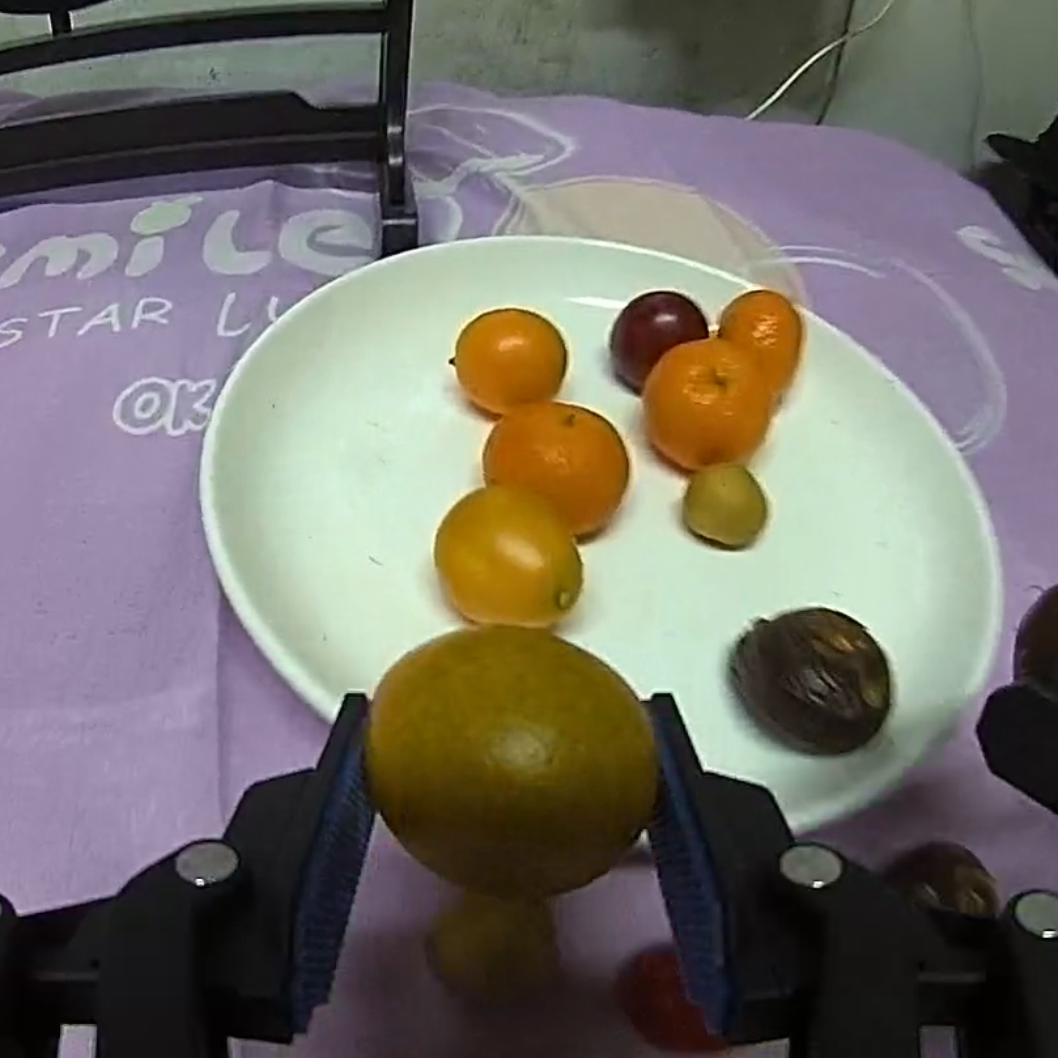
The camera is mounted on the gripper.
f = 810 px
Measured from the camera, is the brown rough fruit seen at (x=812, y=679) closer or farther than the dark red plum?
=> closer
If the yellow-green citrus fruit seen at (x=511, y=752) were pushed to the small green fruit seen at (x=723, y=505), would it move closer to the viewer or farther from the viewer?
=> farther
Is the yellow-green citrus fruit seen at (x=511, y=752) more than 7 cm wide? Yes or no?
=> No
